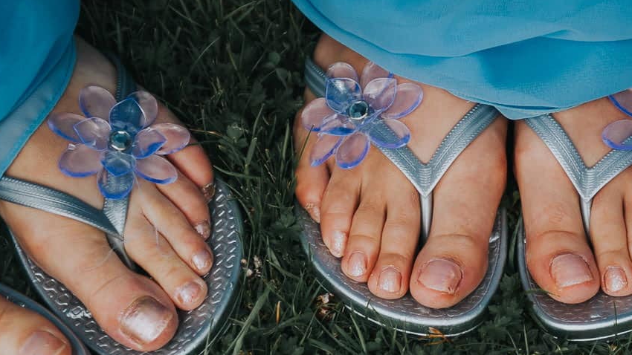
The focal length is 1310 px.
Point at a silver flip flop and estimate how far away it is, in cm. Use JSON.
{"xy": [112, 226], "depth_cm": 60.8}
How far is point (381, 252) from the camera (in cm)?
61.2
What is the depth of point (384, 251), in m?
0.611
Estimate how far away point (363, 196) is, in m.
0.626
